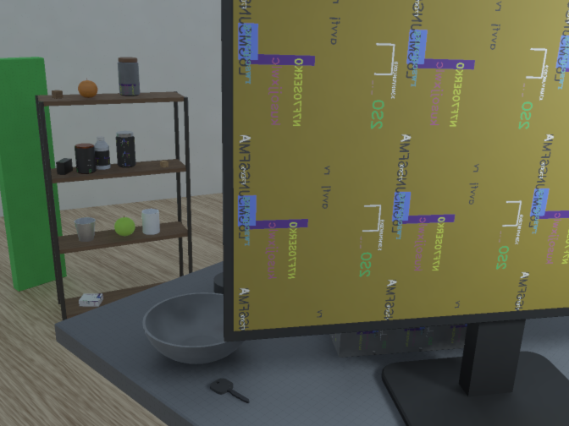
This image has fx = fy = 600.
1. In this picture, how far from the camera is the bowl near (189,328)? A rough figure will do.
79 cm
2. What's the range from the camera to pixel (538,319)? A rough figure will do.
85 cm
3. Camera-to-key near (226,387) range? A rough figure will do.
68 cm
